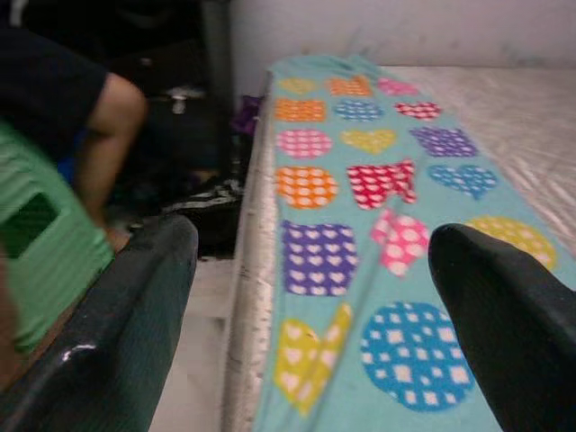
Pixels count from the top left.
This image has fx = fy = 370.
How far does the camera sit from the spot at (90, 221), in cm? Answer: 89.4 centimeters
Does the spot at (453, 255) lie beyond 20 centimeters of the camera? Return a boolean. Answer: False
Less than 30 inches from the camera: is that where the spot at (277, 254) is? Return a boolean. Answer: True
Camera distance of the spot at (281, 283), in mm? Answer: 484 millimeters
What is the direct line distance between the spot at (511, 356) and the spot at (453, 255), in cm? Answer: 3.0 centimeters
